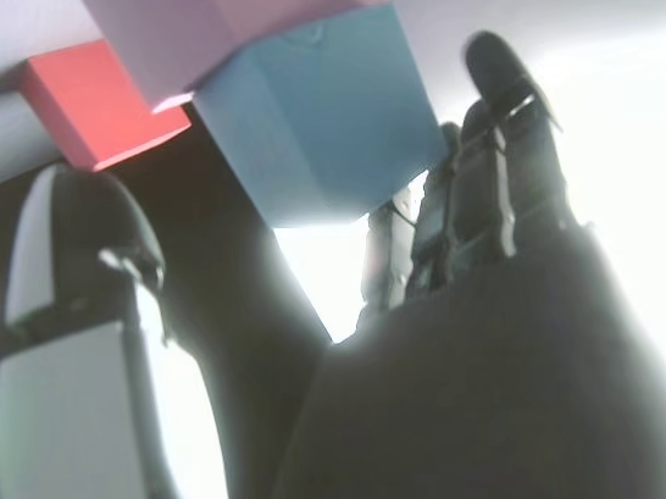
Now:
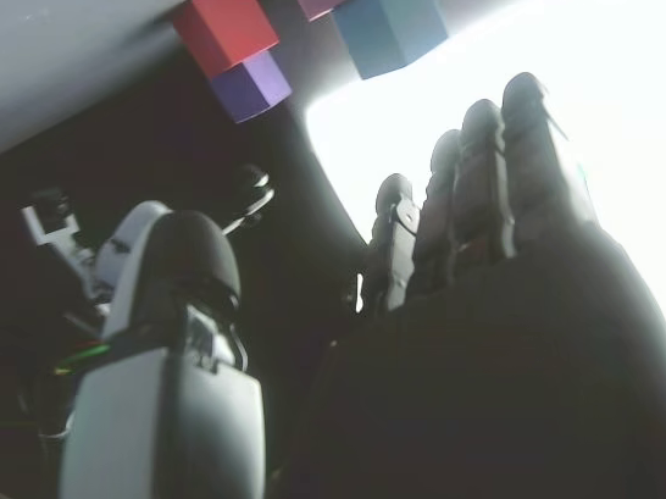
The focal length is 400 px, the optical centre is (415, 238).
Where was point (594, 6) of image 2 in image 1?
out of view
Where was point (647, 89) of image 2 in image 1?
out of view
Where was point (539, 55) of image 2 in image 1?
[596, 163]
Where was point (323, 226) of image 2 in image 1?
[290, 330]
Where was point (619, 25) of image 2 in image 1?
out of view
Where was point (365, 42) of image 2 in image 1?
[256, 167]
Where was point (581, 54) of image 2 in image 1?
out of view
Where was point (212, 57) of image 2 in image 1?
[75, 149]
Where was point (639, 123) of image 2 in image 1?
out of view
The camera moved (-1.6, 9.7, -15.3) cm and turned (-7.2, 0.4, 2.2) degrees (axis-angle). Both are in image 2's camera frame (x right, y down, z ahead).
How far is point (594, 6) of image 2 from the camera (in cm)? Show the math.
In image 1: out of view, so can't triangulate
Estimated depth ≈ 32.8 cm
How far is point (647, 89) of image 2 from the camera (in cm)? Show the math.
In image 1: out of view, so can't triangulate
Estimated depth ≈ 35.6 cm
